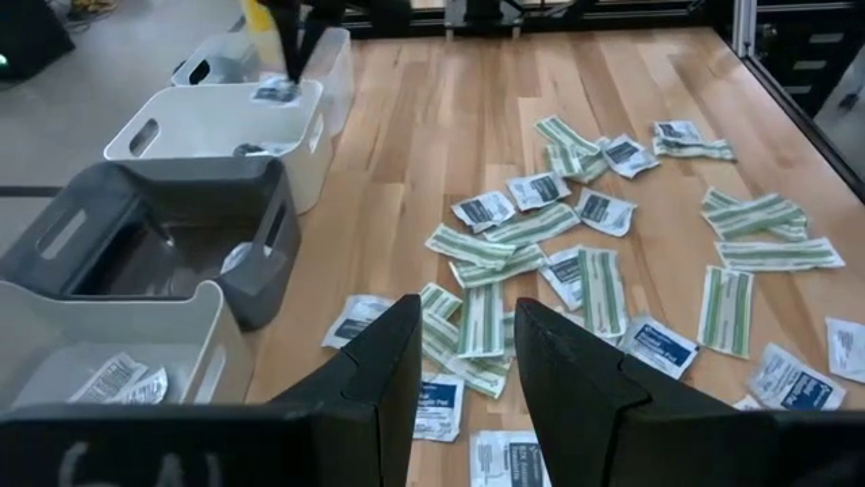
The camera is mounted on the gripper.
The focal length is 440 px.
What sign is the green-and-white strip packet at <749, 256>'s horizontal offset from centre if leftward counts as positive, positive or negative?
negative

If the white packet at <442, 386> and the green-and-white strip packet at <749, 256> swapped places, which one would move rightward in the picture, the green-and-white strip packet at <749, 256> or the white packet at <442, 386>?
the white packet

Turn the image upside down: which of the green-and-white strip packet at <749, 256> or the white packet at <442, 386> would now appear lower?
the green-and-white strip packet

